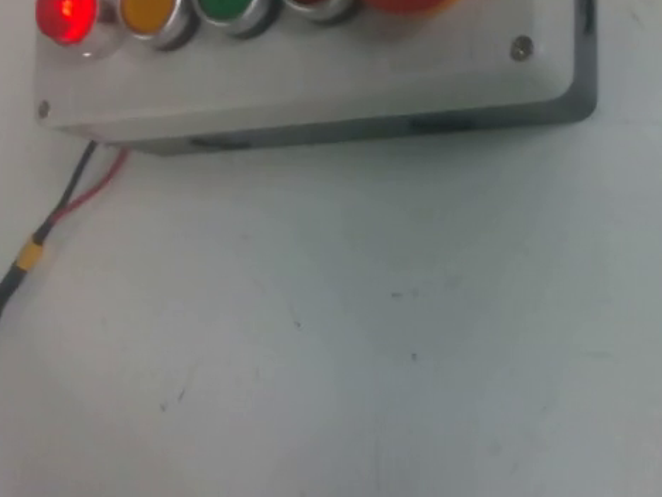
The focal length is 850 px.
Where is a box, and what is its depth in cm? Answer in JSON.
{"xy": [335, 71], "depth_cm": 27.3}
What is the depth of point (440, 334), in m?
0.327
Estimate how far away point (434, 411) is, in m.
0.327
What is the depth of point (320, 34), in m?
0.275
